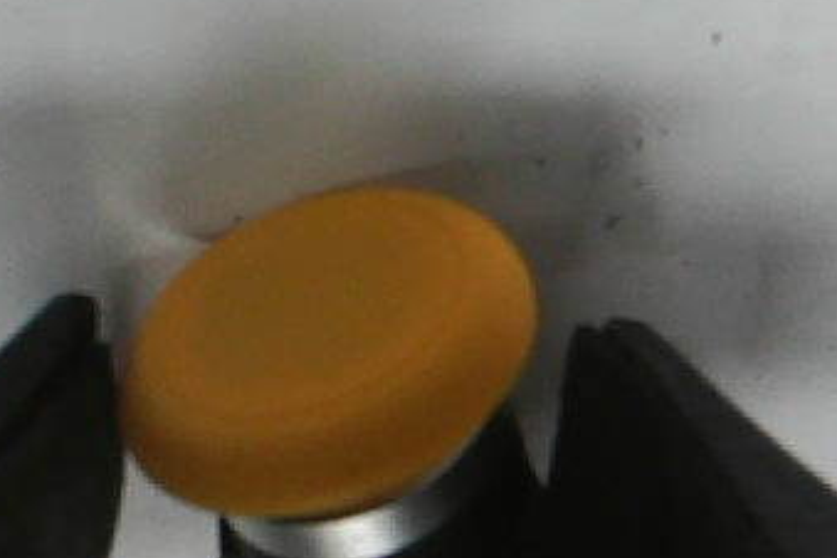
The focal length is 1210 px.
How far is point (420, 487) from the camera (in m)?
0.10
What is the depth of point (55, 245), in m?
0.12
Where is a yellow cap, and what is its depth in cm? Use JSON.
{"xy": [322, 359], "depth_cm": 10.4}
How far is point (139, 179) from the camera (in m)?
0.12
